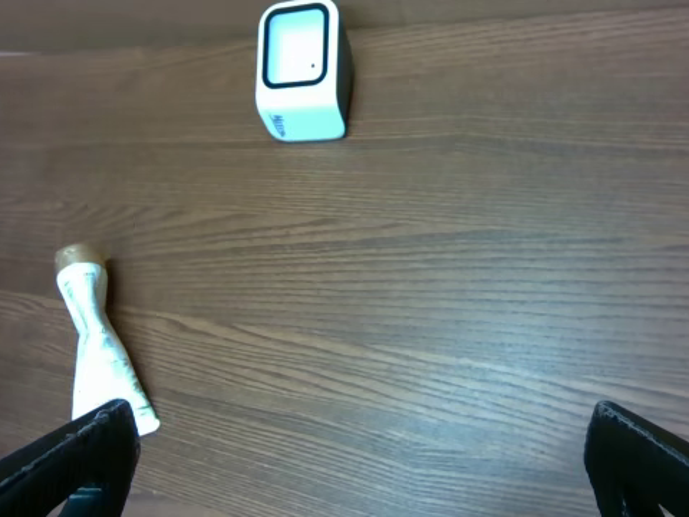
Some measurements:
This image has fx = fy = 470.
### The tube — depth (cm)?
43.7

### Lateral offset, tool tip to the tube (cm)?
24.0 to the left

